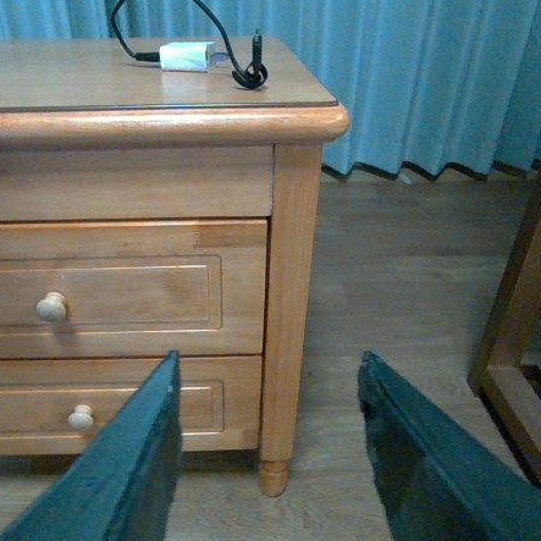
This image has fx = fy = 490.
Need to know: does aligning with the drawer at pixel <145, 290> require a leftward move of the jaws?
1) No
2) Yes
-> 2) Yes
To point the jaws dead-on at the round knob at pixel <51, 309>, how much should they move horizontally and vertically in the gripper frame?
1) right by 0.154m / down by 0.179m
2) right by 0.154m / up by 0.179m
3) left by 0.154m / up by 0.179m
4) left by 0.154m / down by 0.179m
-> 4) left by 0.154m / down by 0.179m
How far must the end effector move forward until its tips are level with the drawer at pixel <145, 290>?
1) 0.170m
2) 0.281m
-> 2) 0.281m
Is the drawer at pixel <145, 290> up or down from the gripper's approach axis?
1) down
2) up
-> 1) down
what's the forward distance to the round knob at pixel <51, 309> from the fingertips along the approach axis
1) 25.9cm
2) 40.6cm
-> 1) 25.9cm
